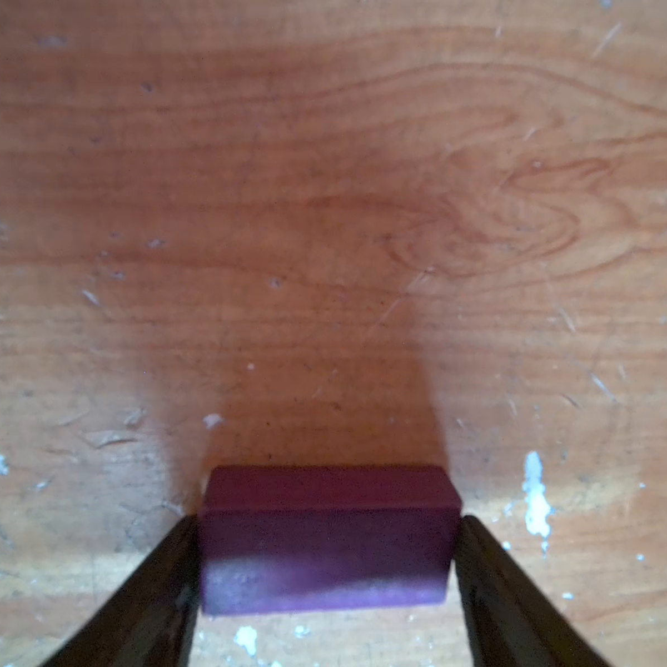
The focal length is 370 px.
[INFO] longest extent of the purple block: 2.2 in
